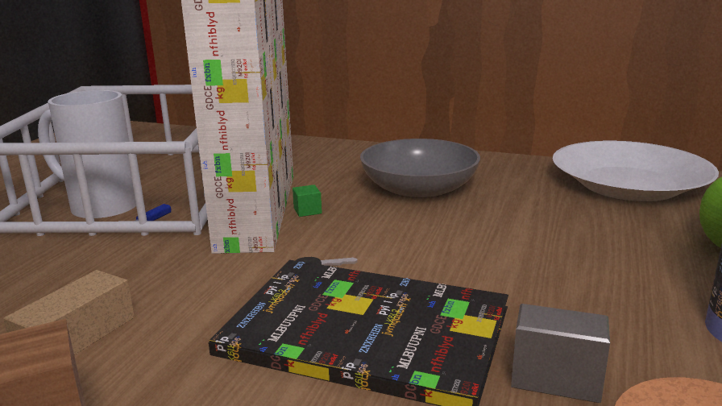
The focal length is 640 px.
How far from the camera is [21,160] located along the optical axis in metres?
0.558

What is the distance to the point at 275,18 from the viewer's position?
590 millimetres

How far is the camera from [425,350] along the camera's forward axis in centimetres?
39.5

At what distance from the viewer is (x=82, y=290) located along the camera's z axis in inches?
16.89

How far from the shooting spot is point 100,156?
601mm

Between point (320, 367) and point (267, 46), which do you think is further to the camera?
point (267, 46)

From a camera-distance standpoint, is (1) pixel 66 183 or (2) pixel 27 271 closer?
(2) pixel 27 271

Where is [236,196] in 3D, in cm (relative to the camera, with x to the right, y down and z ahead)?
(-10.2, -0.6, 52.5)

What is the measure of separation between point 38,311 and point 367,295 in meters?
0.214

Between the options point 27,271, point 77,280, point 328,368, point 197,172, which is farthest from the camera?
point 197,172

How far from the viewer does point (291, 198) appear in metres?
0.658

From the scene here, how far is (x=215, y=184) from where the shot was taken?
52.1cm

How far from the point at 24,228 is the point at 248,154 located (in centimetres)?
23.5

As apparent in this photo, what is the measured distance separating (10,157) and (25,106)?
195.9 centimetres

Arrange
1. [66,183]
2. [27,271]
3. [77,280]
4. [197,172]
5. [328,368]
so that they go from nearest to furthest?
[328,368] < [77,280] < [27,271] < [66,183] < [197,172]

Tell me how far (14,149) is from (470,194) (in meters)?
0.425

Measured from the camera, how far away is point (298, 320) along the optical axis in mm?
428

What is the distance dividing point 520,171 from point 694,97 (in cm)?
31.0

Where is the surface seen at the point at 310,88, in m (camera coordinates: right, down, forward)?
(-0.081, -0.185, 1.032)

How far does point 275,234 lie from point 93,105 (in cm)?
20.7

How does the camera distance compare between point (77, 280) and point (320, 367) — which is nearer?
point (320, 367)

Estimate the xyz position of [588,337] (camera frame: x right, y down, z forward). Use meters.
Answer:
(0.124, 0.073, 0.349)

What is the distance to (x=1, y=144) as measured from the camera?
1.820ft
